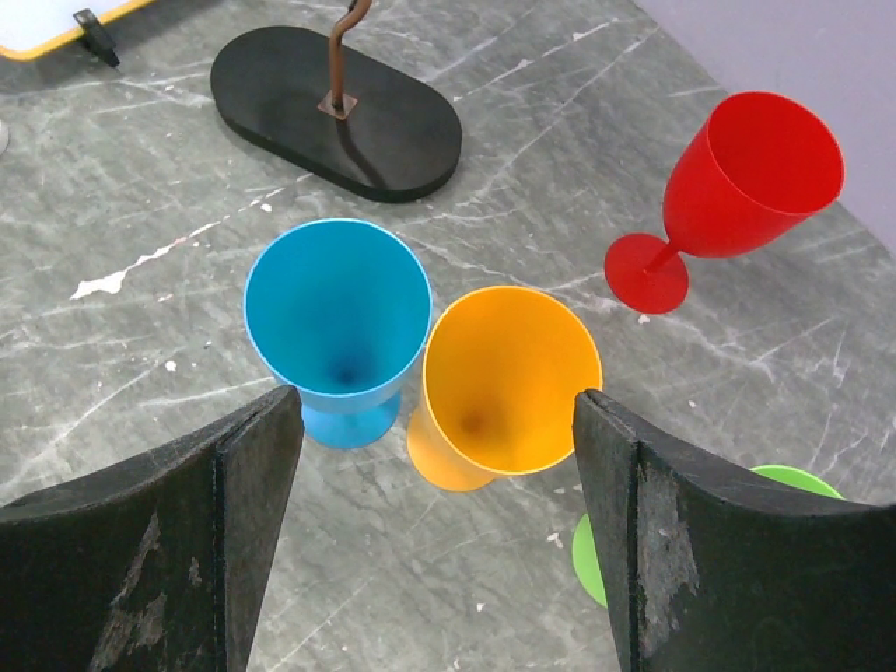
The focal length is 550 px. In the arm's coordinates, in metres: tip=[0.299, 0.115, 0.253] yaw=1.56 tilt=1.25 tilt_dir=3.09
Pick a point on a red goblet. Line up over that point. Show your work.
Red goblet: at (760, 168)
Spot straight below the gripper: (405, 482)
Gap right in the image: about 0.216 m
Gap up in the image: about 0.189 m
Image right, in the arm's axes = (cos(yaw), sin(yaw)) = (cos(1.56), sin(1.56)) = (0.011, 1.000)
Image up, in the arm's axes = (-sin(yaw), cos(yaw)) = (-1.000, 0.011)
Move = gap right * image right + gap up * image up = 0.216 * (0.011, 1.000) + 0.189 * (-1.000, 0.011) = (-0.187, 0.218) m
Target = tip + move = (0.299, 0.115) + (-0.187, 0.218) = (0.112, 0.333) m
Length of the move = sqrt((-0.187)^2 + 0.218^2) = 0.287 m
Already lined up (within 0.02 m)? 0.287 >= 0.02, so no
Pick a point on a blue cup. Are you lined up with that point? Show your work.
Blue cup: at (338, 301)
Spot straight below the gripper: (405, 482)
Gap right in the image: about -0.046 m
Gap up in the image: about 0.087 m
Image right, in the arm's axes = (cos(yaw), sin(yaw)) = (cos(1.56), sin(1.56)) = (0.011, 1.000)
Image up, in the arm's axes = (-sin(yaw), cos(yaw)) = (-1.000, 0.011)
Move = gap right * image right + gap up * image up = -0.046 * (0.011, 1.000) + 0.087 * (-1.000, 0.011) = (-0.088, -0.045) m
Target = tip + move = (0.299, 0.115) + (-0.088, -0.045) = (0.211, 0.070) m
Length of the move = sqrt((-0.088)^2 + (-0.045)^2) = 0.099 m
Lined up (within 0.02 m)? 0.099 >= 0.02, so no
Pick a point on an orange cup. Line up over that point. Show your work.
Orange cup: at (511, 356)
Spot straight below the gripper: (405, 482)
Gap right in the image: about 0.050 m
Gap up in the image: about 0.059 m
Image right, in the arm's axes = (cos(yaw), sin(yaw)) = (cos(1.56), sin(1.56)) = (0.011, 1.000)
Image up, in the arm's axes = (-sin(yaw), cos(yaw)) = (-1.000, 0.011)
Move = gap right * image right + gap up * image up = 0.050 * (0.011, 1.000) + 0.059 * (-1.000, 0.011) = (-0.058, 0.051) m
Target = tip + move = (0.299, 0.115) + (-0.058, 0.051) = (0.241, 0.166) m
Length of the move = sqrt((-0.058)^2 + 0.051^2) = 0.077 m
Already lined up (within 0.02 m)? 0.077 >= 0.02, so no
